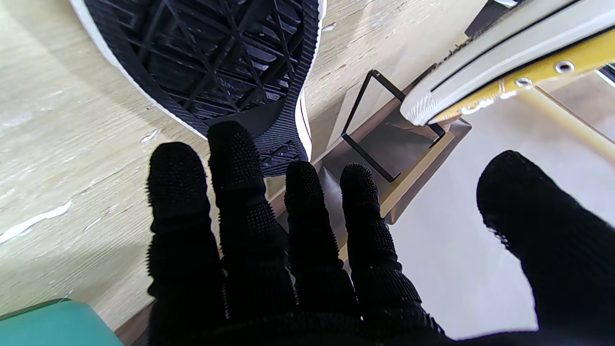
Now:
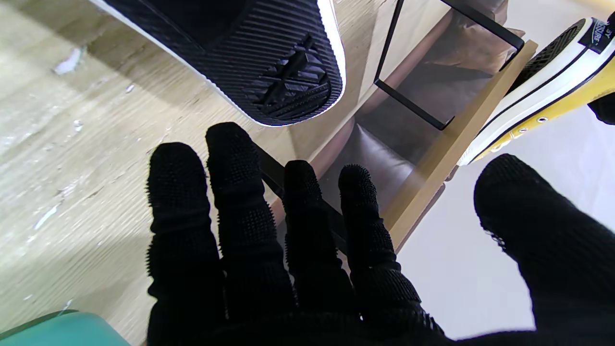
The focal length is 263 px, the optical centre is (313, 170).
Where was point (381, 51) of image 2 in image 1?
[348, 115]
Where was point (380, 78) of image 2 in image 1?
[347, 132]
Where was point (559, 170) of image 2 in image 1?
[477, 226]
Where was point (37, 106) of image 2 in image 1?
[121, 158]
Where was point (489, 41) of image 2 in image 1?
hidden
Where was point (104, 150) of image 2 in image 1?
[142, 182]
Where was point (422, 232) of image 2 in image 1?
hidden
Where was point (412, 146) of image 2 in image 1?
hidden
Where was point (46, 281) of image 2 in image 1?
[67, 272]
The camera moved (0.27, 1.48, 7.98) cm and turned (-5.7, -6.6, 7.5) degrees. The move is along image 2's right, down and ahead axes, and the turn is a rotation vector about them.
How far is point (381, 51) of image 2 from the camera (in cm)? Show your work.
In image 1: (348, 115)
Lens distortion: small
Without the rotation = (348, 115) rotated by (5.7, 6.6, -7.5) degrees = (371, 79)
Disparity in y = 79 − 51 = 28 px
Pixels from centre = 79 − 170 = -91 px
Depth = (focal length × move down − pixels from centre × move ahead) ÷ disparity = (263 × 1.48 − (-91) × 7.98) ÷ 28 = (389.24 − (-726.18)) ÷ 28 = 1115.42 ÷ 28 = 39.8 cm
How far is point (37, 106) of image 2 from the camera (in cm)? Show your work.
In image 1: (121, 158)
Lens distortion: too large to triangulate
Depth ≈ 10.1 cm
